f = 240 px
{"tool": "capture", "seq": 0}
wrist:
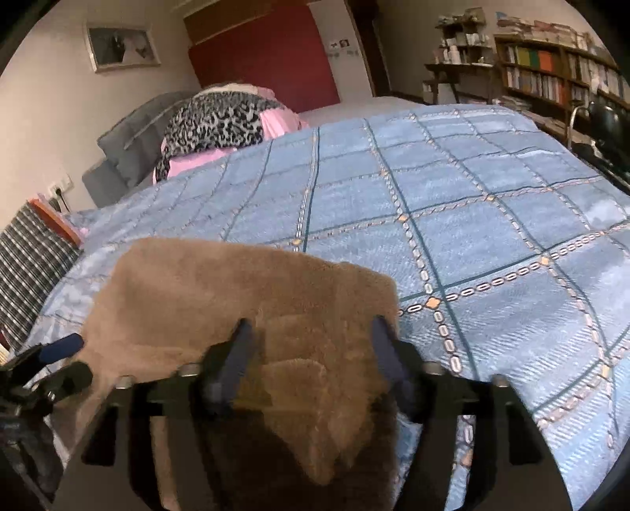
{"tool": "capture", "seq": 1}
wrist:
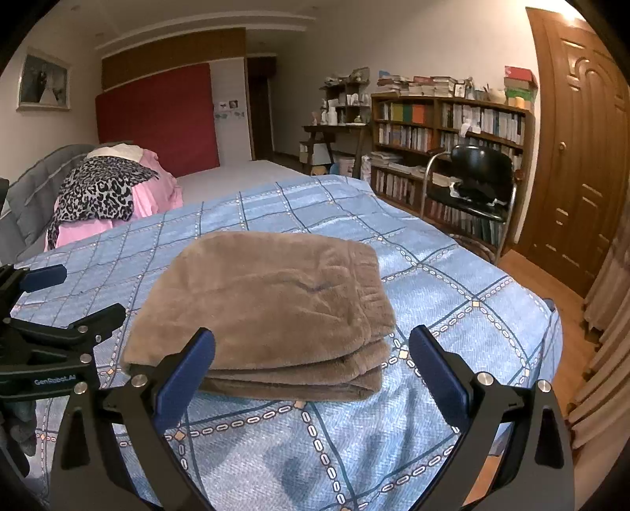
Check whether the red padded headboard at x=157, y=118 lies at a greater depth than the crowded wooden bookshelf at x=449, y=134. yes
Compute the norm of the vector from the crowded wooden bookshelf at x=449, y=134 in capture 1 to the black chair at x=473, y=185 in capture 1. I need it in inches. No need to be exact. 35 inches
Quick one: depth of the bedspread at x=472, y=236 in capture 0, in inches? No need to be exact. 9 inches
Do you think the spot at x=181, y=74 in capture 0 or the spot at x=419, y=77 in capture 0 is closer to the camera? the spot at x=181, y=74 in capture 0
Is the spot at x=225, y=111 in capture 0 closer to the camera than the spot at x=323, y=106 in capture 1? yes
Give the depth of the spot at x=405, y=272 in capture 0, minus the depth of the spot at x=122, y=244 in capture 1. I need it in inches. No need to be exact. -14 inches
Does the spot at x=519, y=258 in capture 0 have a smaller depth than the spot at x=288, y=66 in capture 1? yes
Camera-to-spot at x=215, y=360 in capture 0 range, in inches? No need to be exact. 3 inches
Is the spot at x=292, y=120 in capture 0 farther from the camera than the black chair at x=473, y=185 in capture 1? yes
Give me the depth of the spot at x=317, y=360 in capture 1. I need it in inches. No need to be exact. 7 inches
